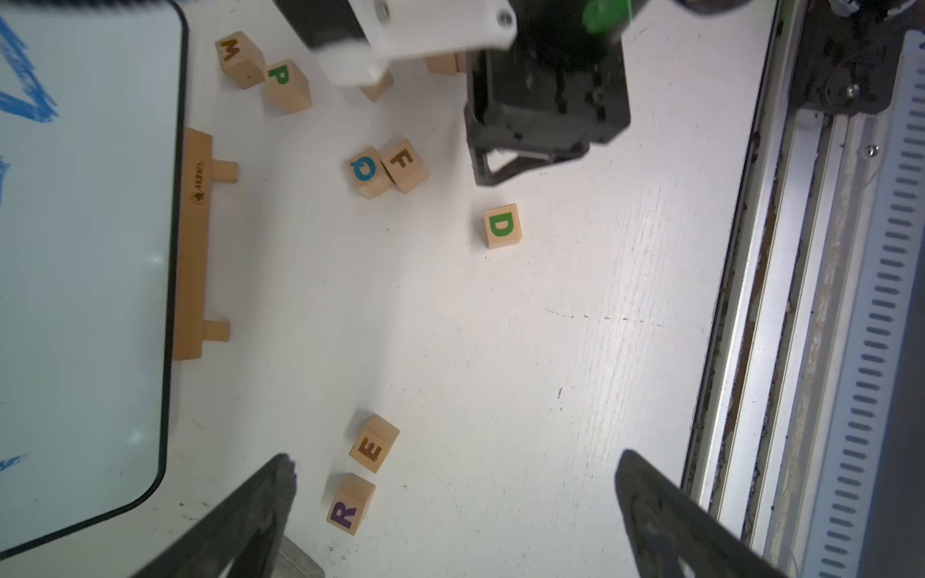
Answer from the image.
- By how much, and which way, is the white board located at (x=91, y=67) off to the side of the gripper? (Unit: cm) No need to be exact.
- Roughly 27 centimeters left.
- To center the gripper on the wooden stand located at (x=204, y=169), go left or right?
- Hmm, left.
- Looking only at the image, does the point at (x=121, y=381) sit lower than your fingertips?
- No.
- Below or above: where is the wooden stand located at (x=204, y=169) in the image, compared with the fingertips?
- The wooden stand located at (x=204, y=169) appears above the fingertips in the image.
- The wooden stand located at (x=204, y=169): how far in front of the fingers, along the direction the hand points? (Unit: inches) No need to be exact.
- About 10 inches.
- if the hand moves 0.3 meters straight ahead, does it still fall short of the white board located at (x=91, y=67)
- no
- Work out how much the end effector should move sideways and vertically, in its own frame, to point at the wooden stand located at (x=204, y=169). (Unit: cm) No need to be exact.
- It's 23 centimeters left and 4 centimeters up in the gripper's frame.
